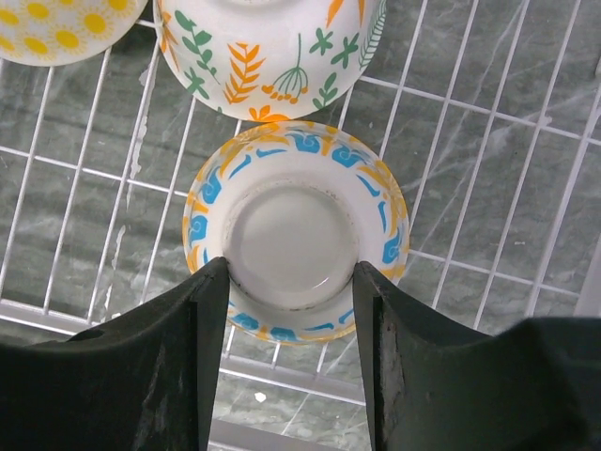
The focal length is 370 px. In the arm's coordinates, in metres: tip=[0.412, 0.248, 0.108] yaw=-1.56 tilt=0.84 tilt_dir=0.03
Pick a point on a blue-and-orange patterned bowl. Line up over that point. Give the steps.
Blue-and-orange patterned bowl: at (295, 201)
Where the gripper would land: (299, 264)
Offset right in the image ≈ -0.002 m
Offset up in the image ≈ 0.025 m
Image right, in the arm's axes = (cos(yaw), sin(yaw)) = (cos(-1.56), sin(-1.56)) = (0.011, -1.000)
Image up, in the arm's axes = (-sin(yaw), cos(yaw)) = (1.000, 0.011)
Move = offset right · image right + offset up · image up = -0.002 · (0.011, -1.000) + 0.025 · (1.000, 0.011) = (0.025, 0.002) m
Goal = tip + move = (0.412, 0.248) + (0.025, 0.002) = (0.437, 0.250) m
Length of the move = √(0.025² + 0.002²) = 0.025 m
Lined up before the move (within 0.02 m)? 0.025 ≥ 0.02, so no
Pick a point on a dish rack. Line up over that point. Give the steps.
Dish rack: at (315, 378)
Where the gripper would land: (299, 264)
Offset right in the image ≈ 0.006 m
Offset up in the image ≈ -0.094 m
Image right, in the arm's axes = (cos(yaw), sin(yaw)) = (cos(-1.56), sin(-1.56)) = (0.011, -1.000)
Image up, in the arm's axes = (-sin(yaw), cos(yaw)) = (1.000, 0.011)
Move = offset right · image right + offset up · image up = 0.006 · (0.011, -1.000) + (-0.094) · (1.000, 0.011) = (-0.094, -0.007) m
Goal = tip + move = (0.412, 0.248) + (-0.094, -0.007) = (0.318, 0.241) m
Length of the move = √((-0.094)² + (-0.007)²) = 0.094 m
Lined up before the move (within 0.02 m)? 0.094 ≥ 0.02, so no
